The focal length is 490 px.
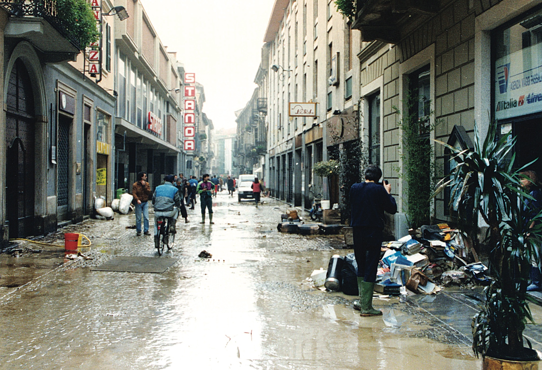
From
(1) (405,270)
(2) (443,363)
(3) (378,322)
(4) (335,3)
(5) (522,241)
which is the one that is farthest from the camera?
(4) (335,3)

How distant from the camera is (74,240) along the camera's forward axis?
9.96 meters

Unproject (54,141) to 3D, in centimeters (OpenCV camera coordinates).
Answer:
(-615, -125, 1380)

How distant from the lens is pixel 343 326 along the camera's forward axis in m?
5.25

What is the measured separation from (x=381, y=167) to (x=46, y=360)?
33.6 feet

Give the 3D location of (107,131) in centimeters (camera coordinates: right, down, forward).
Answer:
(-719, -233, 2136)

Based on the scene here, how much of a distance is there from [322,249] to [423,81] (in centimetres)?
431

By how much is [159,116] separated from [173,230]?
26974mm

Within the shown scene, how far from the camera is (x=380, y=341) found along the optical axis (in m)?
4.74

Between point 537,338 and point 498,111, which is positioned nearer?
point 537,338

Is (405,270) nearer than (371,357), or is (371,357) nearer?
(371,357)

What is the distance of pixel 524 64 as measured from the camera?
672cm

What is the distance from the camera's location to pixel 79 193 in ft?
55.0

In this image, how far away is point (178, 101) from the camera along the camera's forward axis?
48188 mm

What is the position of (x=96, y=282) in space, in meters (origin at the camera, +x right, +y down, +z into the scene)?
(-2.61, 1.46, 7.29)

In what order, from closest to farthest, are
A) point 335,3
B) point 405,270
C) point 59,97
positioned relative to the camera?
point 405,270 → point 335,3 → point 59,97

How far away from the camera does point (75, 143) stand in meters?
16.2

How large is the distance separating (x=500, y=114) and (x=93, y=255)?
7947mm

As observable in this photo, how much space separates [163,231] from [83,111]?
28.6ft

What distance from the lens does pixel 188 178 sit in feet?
188

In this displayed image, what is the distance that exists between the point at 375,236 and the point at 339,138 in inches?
403

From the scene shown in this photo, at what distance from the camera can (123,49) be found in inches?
949

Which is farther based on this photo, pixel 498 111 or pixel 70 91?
pixel 70 91
